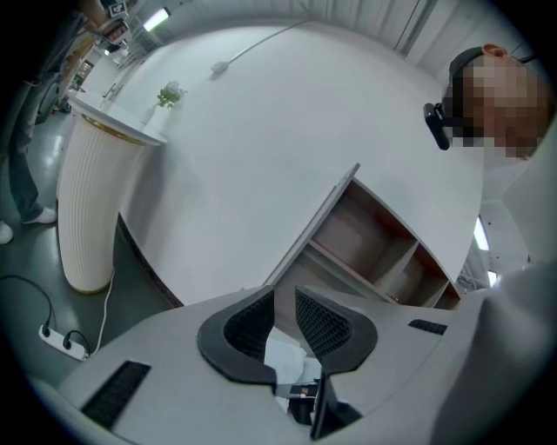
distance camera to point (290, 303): 48.3 cm
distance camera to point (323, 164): 47.5 cm
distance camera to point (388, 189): 44.5 cm
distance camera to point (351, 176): 33.2 cm
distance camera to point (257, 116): 50.3 cm
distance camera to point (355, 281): 44.6 cm
